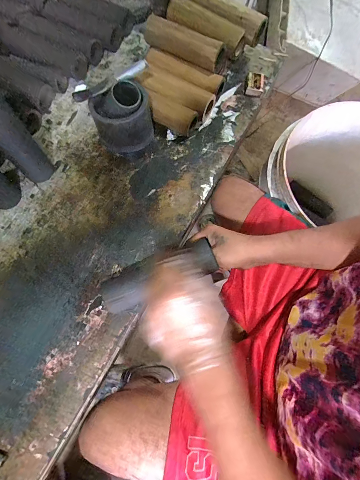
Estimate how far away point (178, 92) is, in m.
0.509
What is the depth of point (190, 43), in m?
0.494
